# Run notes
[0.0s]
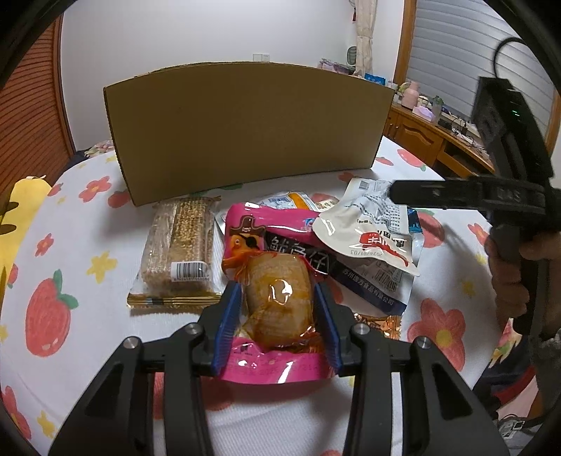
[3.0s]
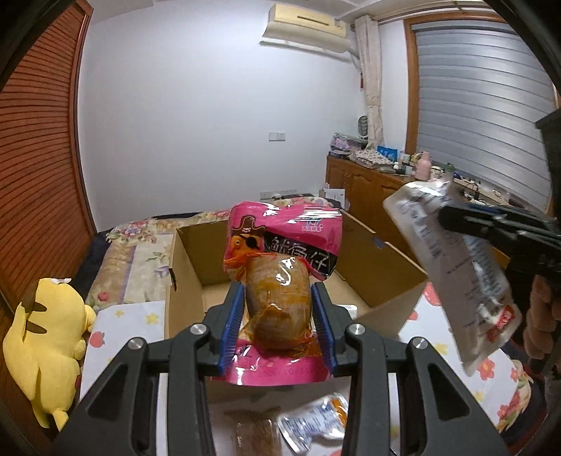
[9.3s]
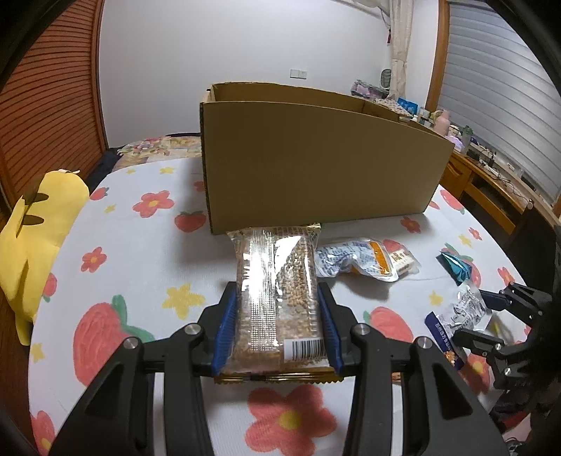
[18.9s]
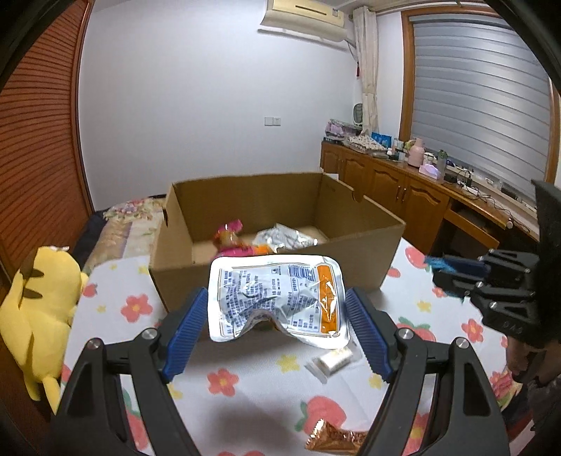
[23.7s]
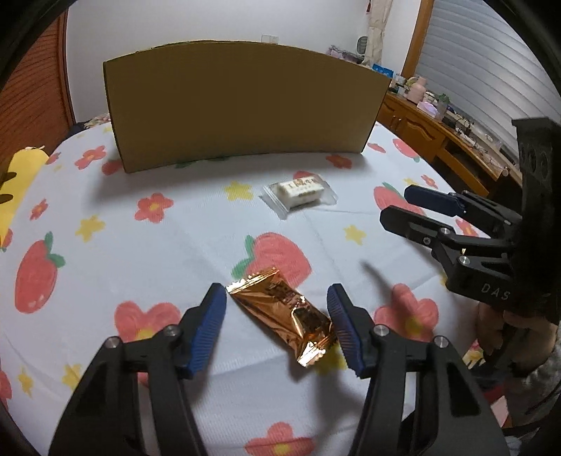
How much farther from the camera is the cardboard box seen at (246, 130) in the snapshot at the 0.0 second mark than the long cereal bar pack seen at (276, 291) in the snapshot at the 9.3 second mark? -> 2.6 inches.
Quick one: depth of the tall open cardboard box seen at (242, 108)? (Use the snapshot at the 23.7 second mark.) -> 6.9 inches.
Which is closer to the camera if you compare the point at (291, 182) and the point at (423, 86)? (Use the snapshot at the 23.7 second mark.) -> The point at (291, 182).
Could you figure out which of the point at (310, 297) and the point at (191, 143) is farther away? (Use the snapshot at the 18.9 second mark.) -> The point at (191, 143).
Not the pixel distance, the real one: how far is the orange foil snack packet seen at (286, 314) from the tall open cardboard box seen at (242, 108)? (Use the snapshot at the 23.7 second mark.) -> 6.9 inches.
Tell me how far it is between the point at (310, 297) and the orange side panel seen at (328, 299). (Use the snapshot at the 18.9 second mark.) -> 0.4 inches.
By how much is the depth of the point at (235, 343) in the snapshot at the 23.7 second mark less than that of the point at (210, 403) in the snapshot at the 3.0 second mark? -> 3.1 inches.
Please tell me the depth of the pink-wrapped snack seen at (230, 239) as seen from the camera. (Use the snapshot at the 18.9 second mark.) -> 14.4 inches.
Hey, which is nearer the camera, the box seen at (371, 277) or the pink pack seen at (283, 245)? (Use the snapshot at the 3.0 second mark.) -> The pink pack.
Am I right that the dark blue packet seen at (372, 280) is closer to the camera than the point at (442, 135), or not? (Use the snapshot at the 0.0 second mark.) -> Yes.
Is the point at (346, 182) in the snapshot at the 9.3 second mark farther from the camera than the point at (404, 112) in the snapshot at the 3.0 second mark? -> No.
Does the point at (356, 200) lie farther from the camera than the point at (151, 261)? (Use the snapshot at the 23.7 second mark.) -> Yes.
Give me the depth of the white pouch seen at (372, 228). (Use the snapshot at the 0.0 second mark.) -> 5.5 inches.
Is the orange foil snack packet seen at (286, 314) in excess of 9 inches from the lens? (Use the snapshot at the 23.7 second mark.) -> No.
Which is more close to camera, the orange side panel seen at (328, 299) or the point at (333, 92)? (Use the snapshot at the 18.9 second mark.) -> The orange side panel seen at (328, 299).
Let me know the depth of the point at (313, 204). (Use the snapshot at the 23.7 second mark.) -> 7.4 inches.
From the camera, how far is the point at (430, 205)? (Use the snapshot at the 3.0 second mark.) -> 5.2 inches.
